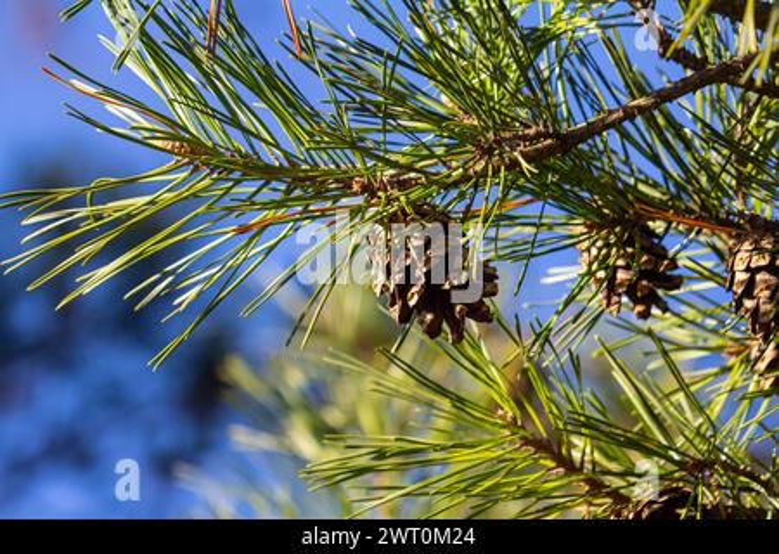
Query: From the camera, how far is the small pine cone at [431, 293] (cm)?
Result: 58.5 centimeters, roughly.
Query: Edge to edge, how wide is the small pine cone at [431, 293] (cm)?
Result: About 3.8 centimeters across.
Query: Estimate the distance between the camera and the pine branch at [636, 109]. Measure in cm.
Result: Depth: 57.2 centimeters.
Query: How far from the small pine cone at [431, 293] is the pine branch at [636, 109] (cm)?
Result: Around 8.1 centimeters, point to point.
